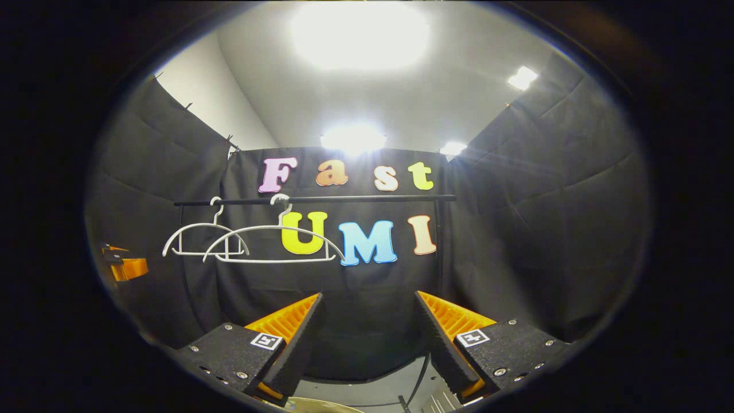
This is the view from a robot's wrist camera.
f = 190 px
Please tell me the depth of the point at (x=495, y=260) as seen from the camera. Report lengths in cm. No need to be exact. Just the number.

70

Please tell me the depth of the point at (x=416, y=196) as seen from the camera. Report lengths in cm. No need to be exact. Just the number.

47

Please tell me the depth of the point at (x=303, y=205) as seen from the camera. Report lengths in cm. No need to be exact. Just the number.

116

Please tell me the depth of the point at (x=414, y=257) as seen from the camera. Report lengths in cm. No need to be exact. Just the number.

108

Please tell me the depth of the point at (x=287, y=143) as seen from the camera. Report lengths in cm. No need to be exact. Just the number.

323

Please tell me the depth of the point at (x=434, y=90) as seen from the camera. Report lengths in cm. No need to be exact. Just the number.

195

